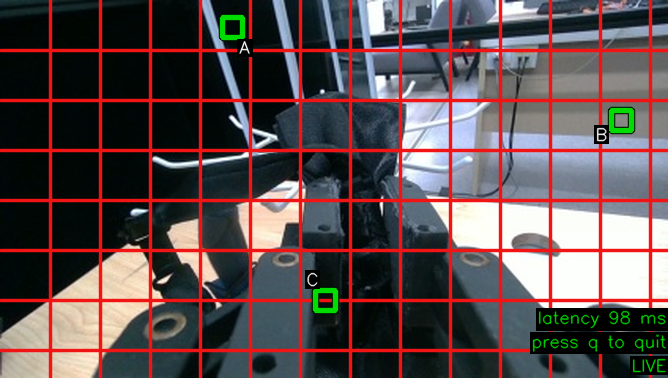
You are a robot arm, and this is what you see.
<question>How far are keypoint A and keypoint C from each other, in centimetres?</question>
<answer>149 cm</answer>
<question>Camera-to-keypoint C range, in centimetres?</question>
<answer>8 cm</answer>
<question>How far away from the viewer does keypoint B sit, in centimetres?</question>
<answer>121 cm</answer>
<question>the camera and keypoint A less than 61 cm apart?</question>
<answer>no</answer>
